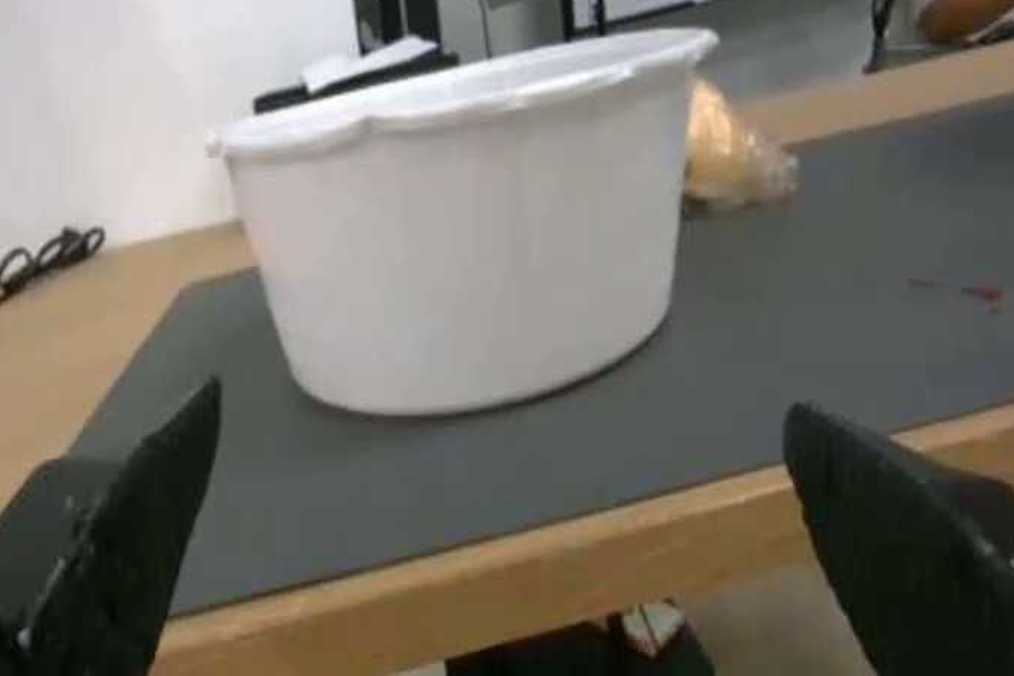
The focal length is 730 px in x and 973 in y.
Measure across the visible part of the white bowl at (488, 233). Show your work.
Physical size ~ 17.8 cm
Edge pixels: (266, 285), (680, 189)
Apparent size = sqrt((680 - 266)**2 + (285 - 189)**2) = 425 px
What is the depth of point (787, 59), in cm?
306.5
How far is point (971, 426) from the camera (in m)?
0.24
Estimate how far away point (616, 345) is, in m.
0.31
